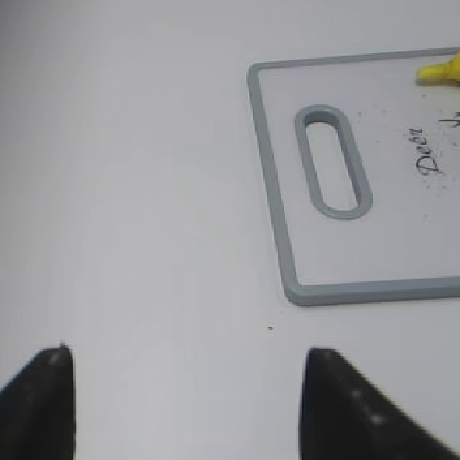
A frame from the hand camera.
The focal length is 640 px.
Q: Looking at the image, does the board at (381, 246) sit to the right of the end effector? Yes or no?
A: Yes.
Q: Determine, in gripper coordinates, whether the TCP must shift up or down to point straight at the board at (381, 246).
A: Down.
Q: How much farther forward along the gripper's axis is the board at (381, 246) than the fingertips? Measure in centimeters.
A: Approximately 26.8 centimetres.
